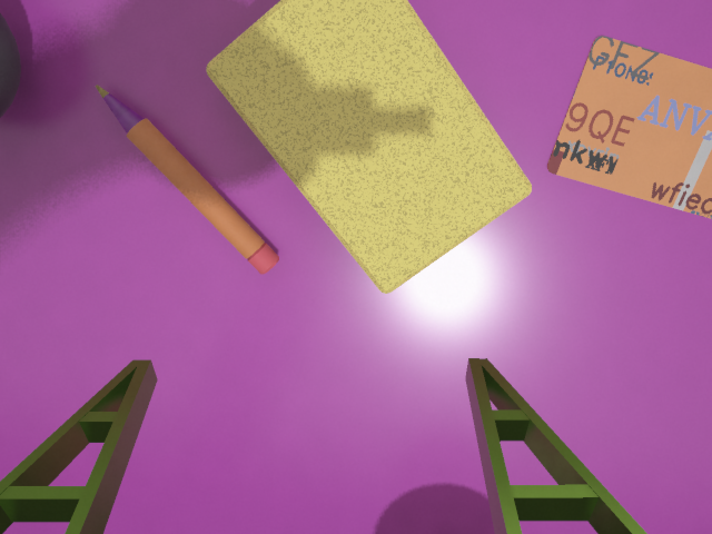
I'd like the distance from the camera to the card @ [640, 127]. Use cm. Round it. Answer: 23
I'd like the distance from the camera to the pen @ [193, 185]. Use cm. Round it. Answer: 22
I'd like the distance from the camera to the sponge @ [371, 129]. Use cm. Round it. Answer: 20
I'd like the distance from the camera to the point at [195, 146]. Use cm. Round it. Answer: 23
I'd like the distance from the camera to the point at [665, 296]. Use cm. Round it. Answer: 25
